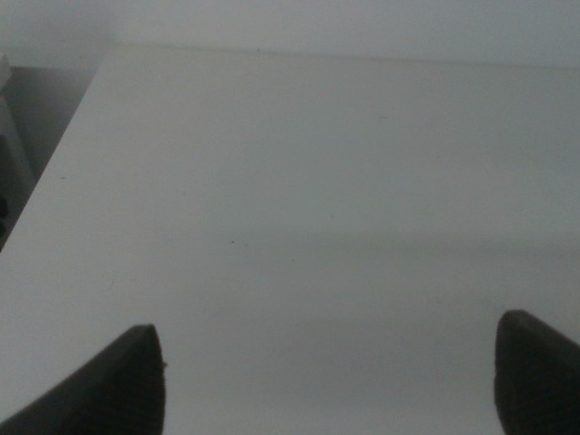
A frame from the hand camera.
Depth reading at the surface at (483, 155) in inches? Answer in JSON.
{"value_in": 18.8}
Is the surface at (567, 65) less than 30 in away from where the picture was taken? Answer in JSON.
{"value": true}
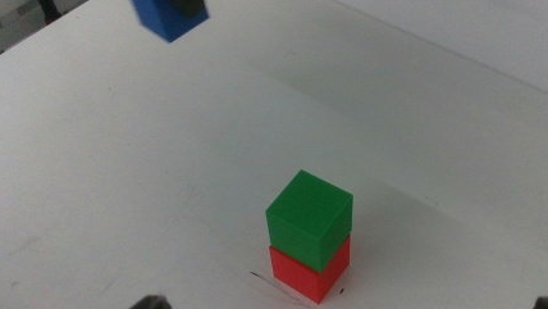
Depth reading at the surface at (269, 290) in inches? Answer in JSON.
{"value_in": 20.3}
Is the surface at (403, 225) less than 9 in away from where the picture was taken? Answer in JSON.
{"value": false}
